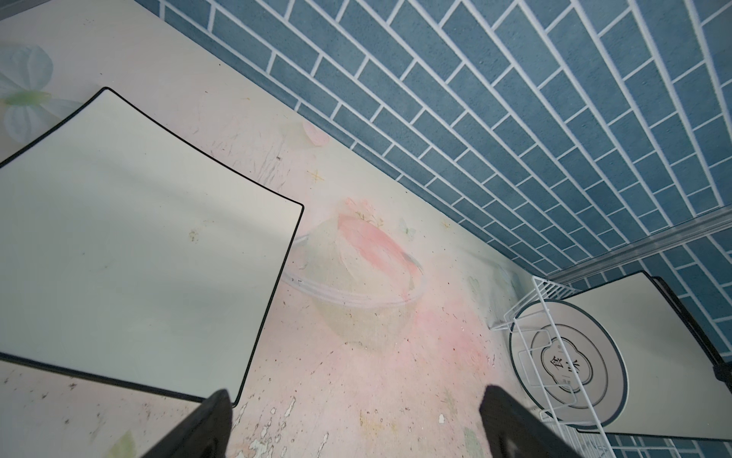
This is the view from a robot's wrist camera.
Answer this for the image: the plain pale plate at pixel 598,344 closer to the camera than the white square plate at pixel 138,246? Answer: No.
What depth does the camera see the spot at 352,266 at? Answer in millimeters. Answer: 366
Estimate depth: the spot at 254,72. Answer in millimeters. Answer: 433
